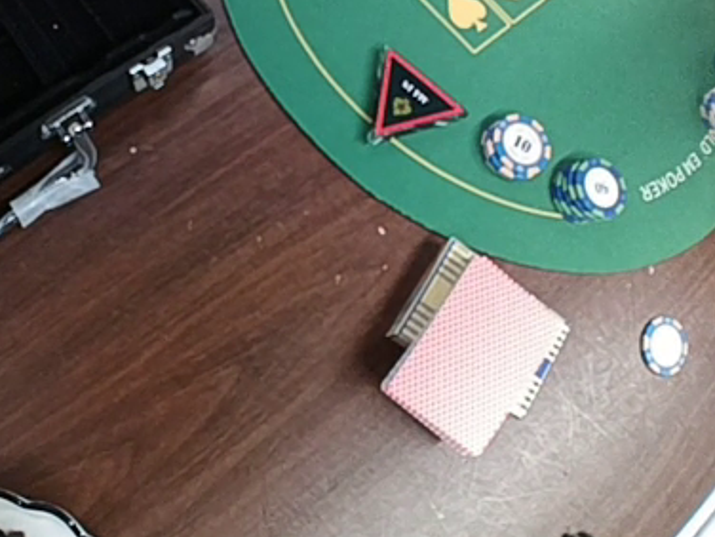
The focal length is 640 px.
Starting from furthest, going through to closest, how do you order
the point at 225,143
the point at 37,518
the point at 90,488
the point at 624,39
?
the point at 624,39 > the point at 225,143 > the point at 90,488 > the point at 37,518

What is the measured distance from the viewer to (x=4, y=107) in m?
0.318

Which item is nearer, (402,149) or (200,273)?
(200,273)

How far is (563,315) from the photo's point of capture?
39.1cm

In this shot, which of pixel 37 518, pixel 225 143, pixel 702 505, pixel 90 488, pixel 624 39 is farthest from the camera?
pixel 624 39

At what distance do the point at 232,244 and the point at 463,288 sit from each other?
0.129 meters

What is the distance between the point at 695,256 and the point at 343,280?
0.862 ft

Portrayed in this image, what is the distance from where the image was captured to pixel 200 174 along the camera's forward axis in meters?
0.357

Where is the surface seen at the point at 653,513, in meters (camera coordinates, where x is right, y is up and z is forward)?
(0.201, -0.162, 0.380)

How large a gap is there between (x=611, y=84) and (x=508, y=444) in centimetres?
26.5

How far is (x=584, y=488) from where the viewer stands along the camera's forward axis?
372 mm

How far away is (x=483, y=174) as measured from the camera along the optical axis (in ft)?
1.296

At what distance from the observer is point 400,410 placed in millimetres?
356

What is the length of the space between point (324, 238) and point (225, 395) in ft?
0.342

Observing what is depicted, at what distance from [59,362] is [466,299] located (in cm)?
22.3

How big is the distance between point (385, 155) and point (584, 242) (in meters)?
0.143

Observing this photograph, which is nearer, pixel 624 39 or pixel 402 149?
pixel 402 149

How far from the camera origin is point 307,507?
335 mm

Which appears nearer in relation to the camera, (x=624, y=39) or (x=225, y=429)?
(x=225, y=429)

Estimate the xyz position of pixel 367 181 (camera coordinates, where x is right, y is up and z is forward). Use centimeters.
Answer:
(0.6, 5.1, 37.7)

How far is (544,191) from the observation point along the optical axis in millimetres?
403

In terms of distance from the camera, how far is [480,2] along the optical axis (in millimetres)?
423

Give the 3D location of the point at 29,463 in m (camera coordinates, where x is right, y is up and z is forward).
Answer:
(-0.175, -0.108, 0.305)
